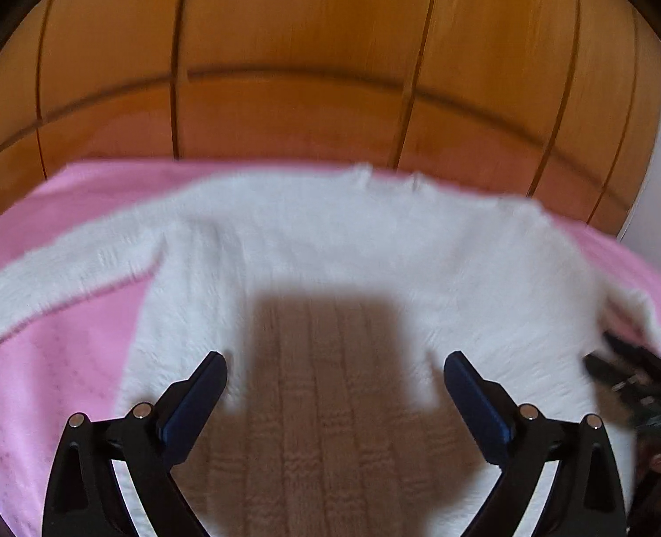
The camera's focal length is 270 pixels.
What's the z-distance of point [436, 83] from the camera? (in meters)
Roughly 0.321 meters.

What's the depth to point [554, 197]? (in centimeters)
Roughly 46.9 centimeters.

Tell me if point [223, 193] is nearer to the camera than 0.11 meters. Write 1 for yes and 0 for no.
0

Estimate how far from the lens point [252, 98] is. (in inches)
Roughly 12.7 inches.

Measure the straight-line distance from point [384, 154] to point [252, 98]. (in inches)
Roughly 8.9 inches.

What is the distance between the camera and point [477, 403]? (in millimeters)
Roughly 76 millimeters.

